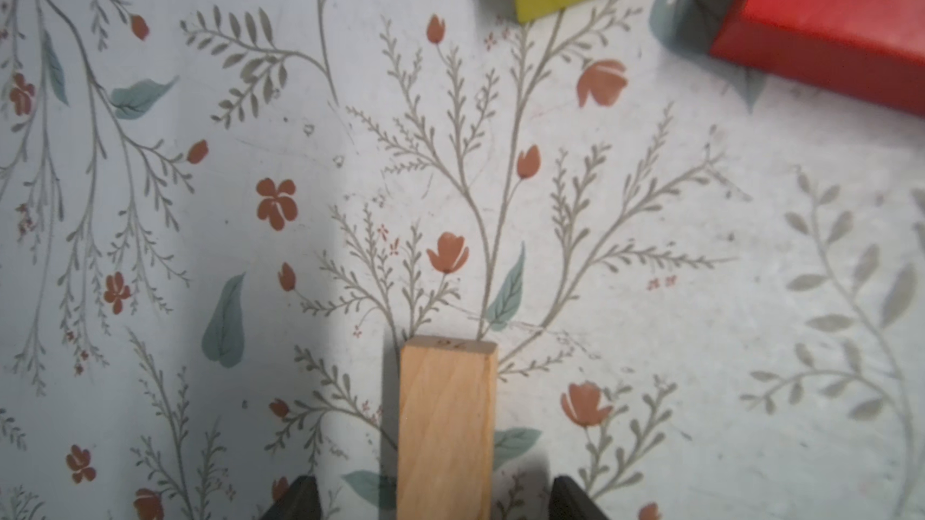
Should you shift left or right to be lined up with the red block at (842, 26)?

Right!

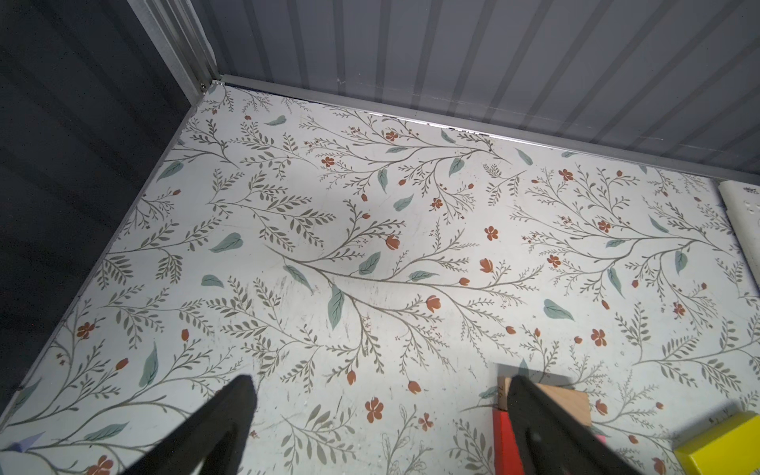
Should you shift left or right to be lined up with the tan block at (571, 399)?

Right!

